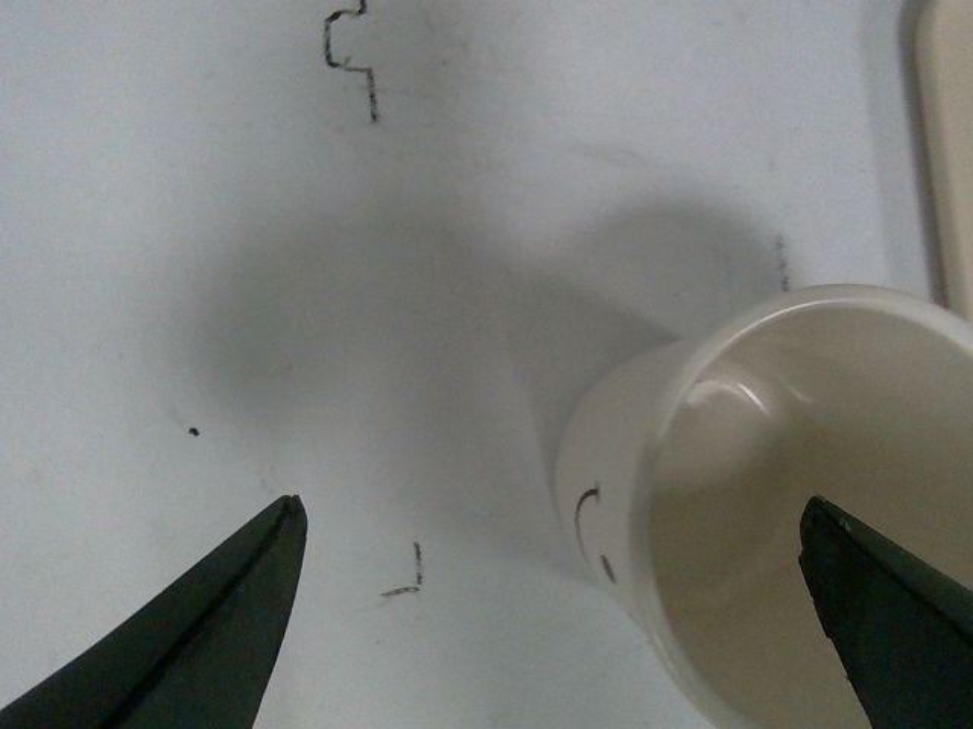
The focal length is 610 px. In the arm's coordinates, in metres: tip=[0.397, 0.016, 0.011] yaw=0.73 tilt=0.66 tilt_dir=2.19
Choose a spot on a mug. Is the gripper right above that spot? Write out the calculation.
Mug: at (759, 503)
Going straight down, the gripper lands at: (482, 477)
Offset right in the picture ≈ 0.092 m
Offset up in the picture ≈ -0.007 m
Picture right, in the arm's axes = (cos(yaw), sin(yaw)) = (cos(0.73), sin(0.73)) = (0.745, 0.667)
Picture up, in the arm's axes = (-sin(yaw), cos(yaw)) = (-0.667, 0.745)
Move = offset right · picture right + offset up · picture up = 0.092 · (0.745, 0.667) + (-0.007) · (-0.667, 0.745) = (0.073, 0.056) m
New position = tip + move = (0.397, 0.016) + (0.073, 0.056) = (0.470, 0.072) m
Length of the move = √(0.073² + 0.056²) = 0.092 m
Lined up (within 0.02 m)? 0.092 ≥ 0.02, so no
